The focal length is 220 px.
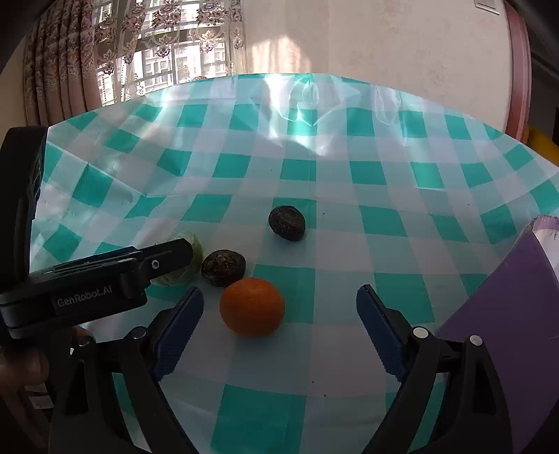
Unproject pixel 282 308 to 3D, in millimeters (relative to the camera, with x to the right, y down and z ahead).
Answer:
(1, 51, 137)

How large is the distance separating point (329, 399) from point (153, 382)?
11.7cm

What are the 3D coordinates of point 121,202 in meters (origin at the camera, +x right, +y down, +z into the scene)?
(-0.257, -0.047, 0.276)

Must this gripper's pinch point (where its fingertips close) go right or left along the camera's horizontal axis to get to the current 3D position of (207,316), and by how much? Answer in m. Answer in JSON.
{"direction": "left", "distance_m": 0.062}

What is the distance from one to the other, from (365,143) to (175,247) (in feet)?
1.165

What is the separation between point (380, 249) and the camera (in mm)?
212

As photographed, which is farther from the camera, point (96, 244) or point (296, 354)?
point (96, 244)

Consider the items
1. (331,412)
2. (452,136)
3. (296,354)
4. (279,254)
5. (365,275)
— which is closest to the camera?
(331,412)

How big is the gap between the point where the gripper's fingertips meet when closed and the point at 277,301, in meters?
0.011

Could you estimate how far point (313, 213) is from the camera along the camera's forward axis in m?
0.261

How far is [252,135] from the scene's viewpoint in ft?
1.215

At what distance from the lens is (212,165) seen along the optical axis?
0.348m

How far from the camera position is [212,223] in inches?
9.87

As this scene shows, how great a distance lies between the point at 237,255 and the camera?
0.187 metres

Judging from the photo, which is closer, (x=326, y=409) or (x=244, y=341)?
(x=326, y=409)

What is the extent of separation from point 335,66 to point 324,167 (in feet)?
2.484

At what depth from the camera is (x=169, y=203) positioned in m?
0.285

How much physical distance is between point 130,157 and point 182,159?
10.0 cm

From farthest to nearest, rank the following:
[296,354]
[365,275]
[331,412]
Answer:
[365,275] → [296,354] → [331,412]

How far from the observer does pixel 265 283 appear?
0.147 meters

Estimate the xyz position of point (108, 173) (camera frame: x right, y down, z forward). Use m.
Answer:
(-0.271, -0.092, 0.248)

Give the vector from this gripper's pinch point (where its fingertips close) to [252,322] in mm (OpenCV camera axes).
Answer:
(-19, 21, -3)

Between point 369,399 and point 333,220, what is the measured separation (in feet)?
0.634

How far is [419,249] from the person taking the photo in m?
0.211

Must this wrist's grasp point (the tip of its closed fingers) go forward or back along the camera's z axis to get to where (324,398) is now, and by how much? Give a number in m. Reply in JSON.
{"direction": "back", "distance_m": 0.020}

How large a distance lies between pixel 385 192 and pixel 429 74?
22.94 inches

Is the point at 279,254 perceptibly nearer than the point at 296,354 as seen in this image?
No
